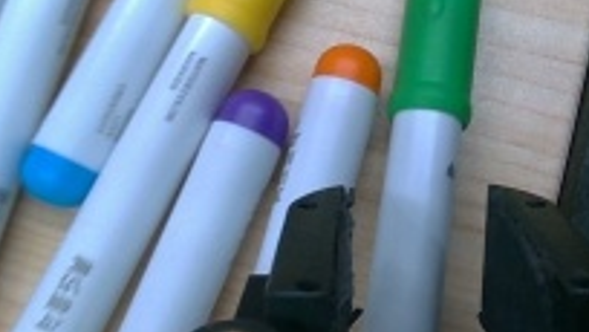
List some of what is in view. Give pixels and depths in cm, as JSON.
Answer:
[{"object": "orange-tipped marker", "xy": [336, 119], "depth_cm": 12.8}, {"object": "green-capped marker", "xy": [434, 64], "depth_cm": 12.6}]

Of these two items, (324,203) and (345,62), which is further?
(345,62)

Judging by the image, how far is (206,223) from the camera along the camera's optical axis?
12.7 centimetres

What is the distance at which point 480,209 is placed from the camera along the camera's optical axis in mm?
135

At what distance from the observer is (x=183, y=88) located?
0.133 m

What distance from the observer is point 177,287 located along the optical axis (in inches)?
4.90

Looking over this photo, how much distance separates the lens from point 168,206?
0.134 meters

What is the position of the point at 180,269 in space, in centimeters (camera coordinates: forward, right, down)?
(12.5, -2.2, 2.0)

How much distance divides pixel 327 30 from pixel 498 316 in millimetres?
83

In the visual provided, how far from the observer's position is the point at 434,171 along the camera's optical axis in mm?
122

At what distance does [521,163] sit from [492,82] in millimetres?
20

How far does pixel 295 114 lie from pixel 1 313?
0.249ft

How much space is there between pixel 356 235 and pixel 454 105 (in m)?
0.035

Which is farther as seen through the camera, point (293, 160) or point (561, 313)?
point (293, 160)

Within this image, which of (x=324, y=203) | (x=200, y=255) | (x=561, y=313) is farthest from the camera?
(x=200, y=255)

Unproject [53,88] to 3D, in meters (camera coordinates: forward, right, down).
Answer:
(0.141, -0.051, -0.017)

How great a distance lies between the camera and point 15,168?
13.6cm

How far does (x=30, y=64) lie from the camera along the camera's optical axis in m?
0.138
